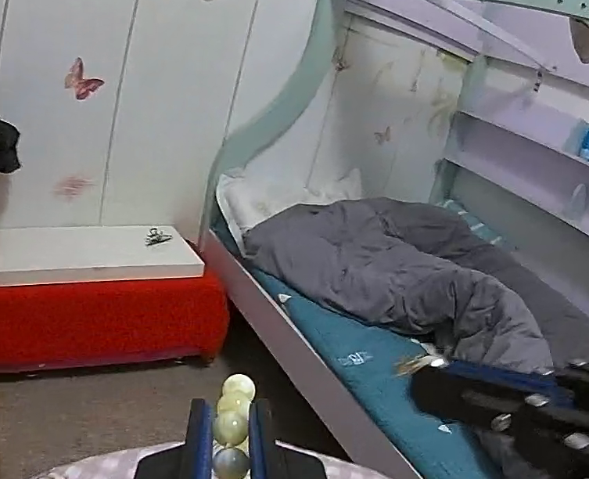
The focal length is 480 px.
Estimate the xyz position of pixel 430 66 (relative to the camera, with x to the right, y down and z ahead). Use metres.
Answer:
(0.606, -0.758, 1.971)

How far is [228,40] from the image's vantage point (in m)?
1.51

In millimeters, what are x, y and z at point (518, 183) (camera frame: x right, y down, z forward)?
(964, -257, 1909)

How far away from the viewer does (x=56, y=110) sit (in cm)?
131.7

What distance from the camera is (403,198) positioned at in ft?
7.24

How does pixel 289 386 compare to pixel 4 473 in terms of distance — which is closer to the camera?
pixel 4 473

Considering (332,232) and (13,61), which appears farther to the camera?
(332,232)

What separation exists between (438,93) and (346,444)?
161.2cm

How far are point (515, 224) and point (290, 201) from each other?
101.0 centimetres

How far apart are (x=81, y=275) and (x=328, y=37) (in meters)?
1.17

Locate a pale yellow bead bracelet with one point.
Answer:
(233, 430)

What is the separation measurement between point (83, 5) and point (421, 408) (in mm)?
1461

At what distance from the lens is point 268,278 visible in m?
1.42

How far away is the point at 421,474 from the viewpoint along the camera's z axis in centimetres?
84.4

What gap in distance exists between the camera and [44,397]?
124.5 cm

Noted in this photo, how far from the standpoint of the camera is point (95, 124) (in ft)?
4.60

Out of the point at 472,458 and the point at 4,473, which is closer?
the point at 472,458

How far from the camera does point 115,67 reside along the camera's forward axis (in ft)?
4.46
